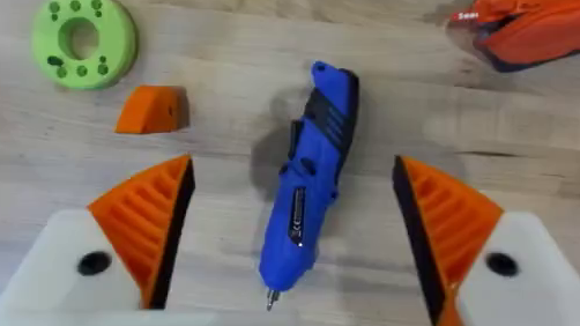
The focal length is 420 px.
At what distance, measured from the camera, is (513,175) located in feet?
1.28

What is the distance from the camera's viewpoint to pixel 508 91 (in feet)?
1.25

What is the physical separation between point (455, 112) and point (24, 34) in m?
0.41

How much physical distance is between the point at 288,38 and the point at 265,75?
40 mm

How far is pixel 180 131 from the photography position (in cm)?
39.7

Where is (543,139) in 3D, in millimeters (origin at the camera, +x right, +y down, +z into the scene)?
(233, -22, 386)

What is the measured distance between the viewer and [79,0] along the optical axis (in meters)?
0.37

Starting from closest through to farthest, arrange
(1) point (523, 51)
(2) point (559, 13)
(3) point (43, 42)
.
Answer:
(2) point (559, 13), (1) point (523, 51), (3) point (43, 42)

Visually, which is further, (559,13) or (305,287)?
(305,287)

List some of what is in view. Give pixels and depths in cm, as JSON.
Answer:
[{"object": "lime-green disc", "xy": [83, 37], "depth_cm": 38.7}, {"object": "blue screwdriver", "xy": [309, 184], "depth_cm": 35.7}, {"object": "orange pouch", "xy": [565, 12], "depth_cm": 29.2}]

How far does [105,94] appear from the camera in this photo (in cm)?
39.5

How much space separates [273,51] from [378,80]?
100mm

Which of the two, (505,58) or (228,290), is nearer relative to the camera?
(505,58)

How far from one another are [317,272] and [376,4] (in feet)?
0.84

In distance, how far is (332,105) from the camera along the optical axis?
1.161 feet

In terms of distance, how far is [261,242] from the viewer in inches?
16.01

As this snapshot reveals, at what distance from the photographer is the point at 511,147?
388 millimetres

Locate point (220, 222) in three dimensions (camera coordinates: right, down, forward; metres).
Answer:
(-0.067, 0.057, 0.406)
